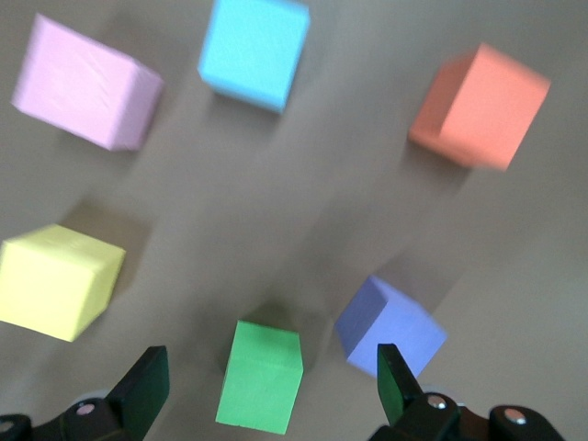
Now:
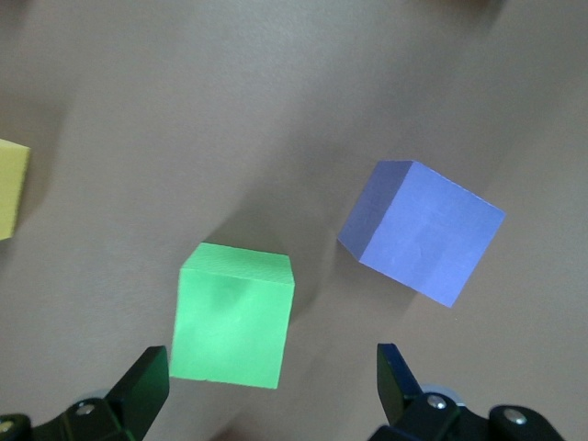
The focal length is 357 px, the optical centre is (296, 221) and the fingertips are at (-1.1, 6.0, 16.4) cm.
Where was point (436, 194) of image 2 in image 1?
[403, 319]
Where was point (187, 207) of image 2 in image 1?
[231, 295]
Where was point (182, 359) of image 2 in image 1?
[225, 411]
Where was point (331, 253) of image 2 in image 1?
[329, 333]
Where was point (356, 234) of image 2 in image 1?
[348, 333]
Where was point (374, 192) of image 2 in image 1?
[363, 304]
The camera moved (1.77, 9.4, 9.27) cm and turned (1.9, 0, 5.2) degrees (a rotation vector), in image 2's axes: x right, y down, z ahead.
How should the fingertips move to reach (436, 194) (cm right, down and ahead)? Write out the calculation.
In image 1: (403, 319)
Lens distortion: small
Without the rotation = (403, 319) rotated by (-1.9, 0, -5.2) degrees = (413, 322)
Disparity in y = 322 - 194 = 128 px
Pixels from centre = 322 - 221 = 101 px
Depth = (focal length × move down - pixels from centre × move ahead) / disparity = (357 × 9.4 - 101 × 9.27) / 128 = (3355.8 - 936.27) / 128 = 2419.53 / 128 = 18.9 cm
Right of the camera = (x - centre x) × depth / focal length = (436 - 296) × 18.9 / 357 = 7.4 cm
Down from the camera = (y - centre y) × depth / focal length = (194 - 221) × 18.9 / 357 = -1.4 cm
Offset = (right, down, depth) - fingertips = (7.4, -1.4, 18.9) - (-1.1, 6.0, 16.4) = (8.5, -7.4, 2.5) cm
Is that point where the fingertips would close? no
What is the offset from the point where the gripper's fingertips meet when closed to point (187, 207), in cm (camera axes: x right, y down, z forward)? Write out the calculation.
In image 1: (231, 295)
Lens distortion: small
Without the rotation = (231, 295) rotated by (-1.9, 0, -5.2) degrees = (238, 313)
Disparity in y = 313 - 207 = 106 px
Pixels from centre = 313 - 221 = 92 px
Depth = (focal length × move down - pixels from centre × move ahead) / disparity = (357 × 9.4 - 92 × 9.27) / 106 = (3355.8 - 852.84) / 106 = 2502.96 / 106 = 23.6 cm
Right of the camera = (x - centre x) × depth / focal length = (187 - 296) × 23.6 / 357 = -7.2 cm
Down from the camera = (y - centre y) × depth / focal length = (207 - 221) × 23.6 / 357 = -0.9 cm
Offset = (right, down, depth) - fingertips = (-7.2, -0.9, 23.6) - (-1.1, 6.0, 16.4) = (-6.1, -6.9, 7.2) cm
Is that point where the fingertips would close? no
